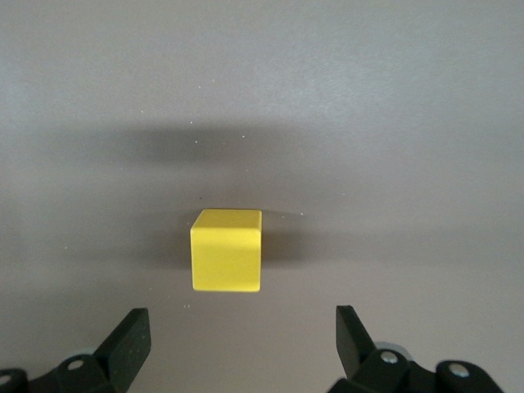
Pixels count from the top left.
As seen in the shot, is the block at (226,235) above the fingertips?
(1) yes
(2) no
1

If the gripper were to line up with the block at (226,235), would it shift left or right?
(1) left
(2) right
1

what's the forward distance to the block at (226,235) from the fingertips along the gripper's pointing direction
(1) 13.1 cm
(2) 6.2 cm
2

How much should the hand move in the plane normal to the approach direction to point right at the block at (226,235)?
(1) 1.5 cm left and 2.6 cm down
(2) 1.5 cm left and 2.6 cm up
2

